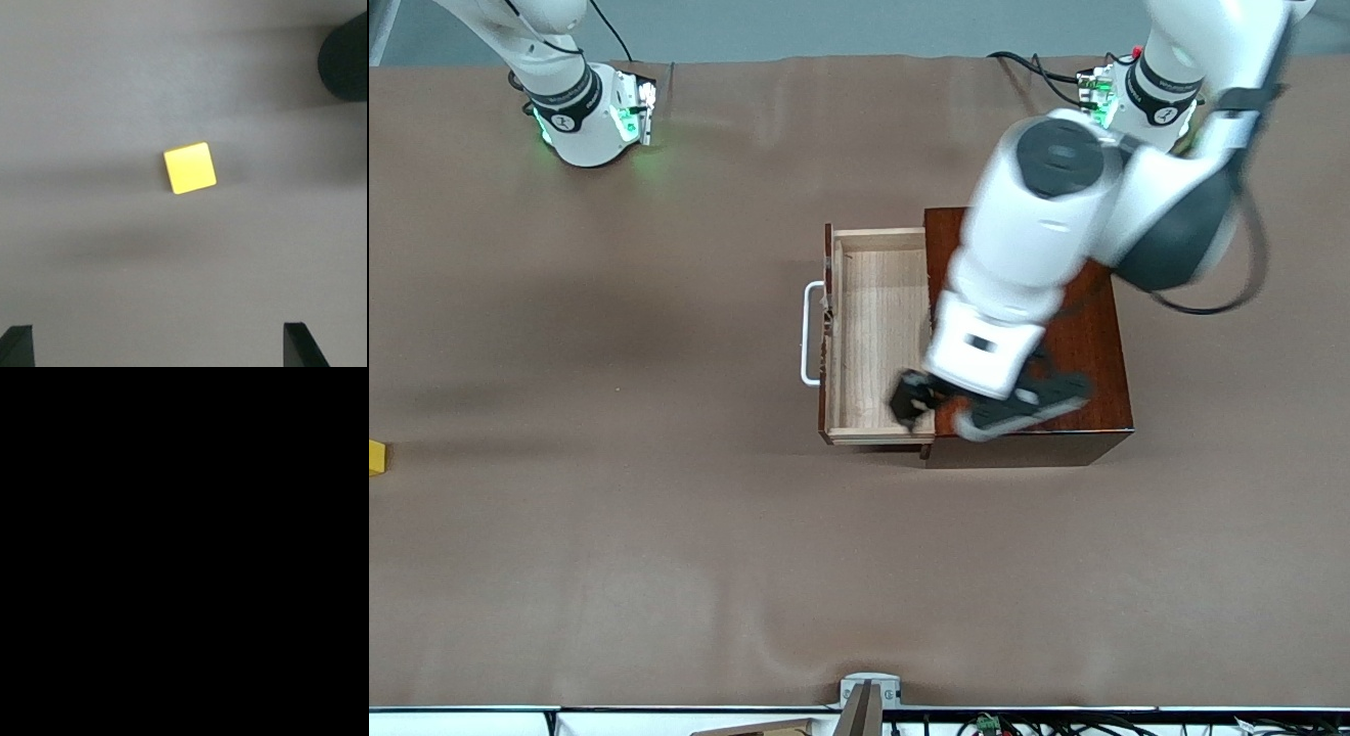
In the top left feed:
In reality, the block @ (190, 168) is 5.4 cm wide.
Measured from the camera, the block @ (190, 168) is 47.9 cm away.
